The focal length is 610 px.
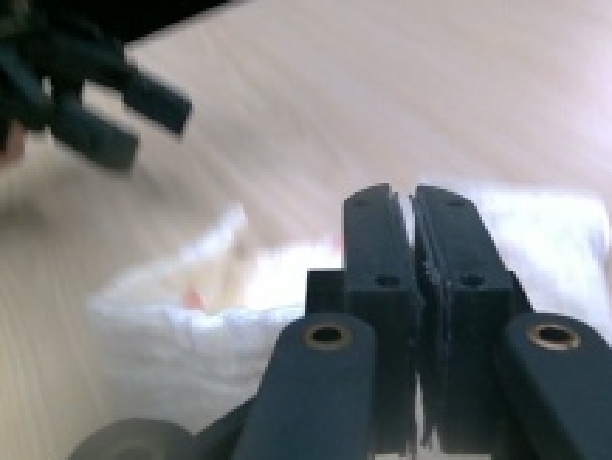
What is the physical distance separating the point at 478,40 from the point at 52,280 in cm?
32.6

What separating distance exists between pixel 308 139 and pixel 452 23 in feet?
0.546

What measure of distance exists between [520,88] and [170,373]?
0.273 metres

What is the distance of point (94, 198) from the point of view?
1.310 ft

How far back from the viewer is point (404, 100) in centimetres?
40.4

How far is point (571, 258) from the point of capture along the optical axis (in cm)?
27.0

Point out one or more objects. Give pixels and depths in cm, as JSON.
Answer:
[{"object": "cloth", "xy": [218, 297], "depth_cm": 31.3}]

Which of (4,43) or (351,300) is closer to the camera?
(351,300)

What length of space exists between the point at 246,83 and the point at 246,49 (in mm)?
54

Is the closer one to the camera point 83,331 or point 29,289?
point 83,331

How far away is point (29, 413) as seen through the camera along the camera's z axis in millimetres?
288

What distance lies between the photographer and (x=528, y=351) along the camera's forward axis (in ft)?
0.217

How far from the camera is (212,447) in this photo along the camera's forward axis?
62mm

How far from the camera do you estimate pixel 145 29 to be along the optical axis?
112.8 centimetres

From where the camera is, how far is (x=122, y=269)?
34.5cm

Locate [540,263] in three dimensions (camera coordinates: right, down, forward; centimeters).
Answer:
(10.6, 1.5, 27.2)

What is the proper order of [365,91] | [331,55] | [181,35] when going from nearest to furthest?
[365,91], [331,55], [181,35]

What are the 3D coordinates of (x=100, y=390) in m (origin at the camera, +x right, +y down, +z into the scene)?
(-0.093, 0.073, 0.288)
